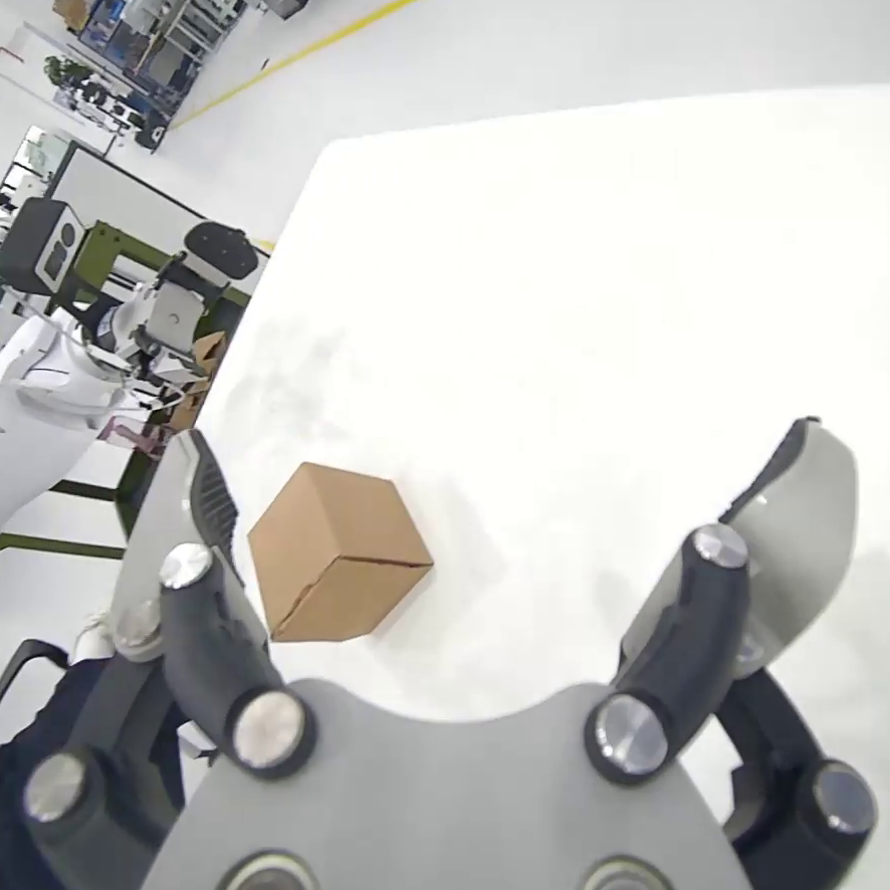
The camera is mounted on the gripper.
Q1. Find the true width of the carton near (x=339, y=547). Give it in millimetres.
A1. 114 mm

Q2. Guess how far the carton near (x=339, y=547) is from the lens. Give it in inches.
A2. 11.0 in

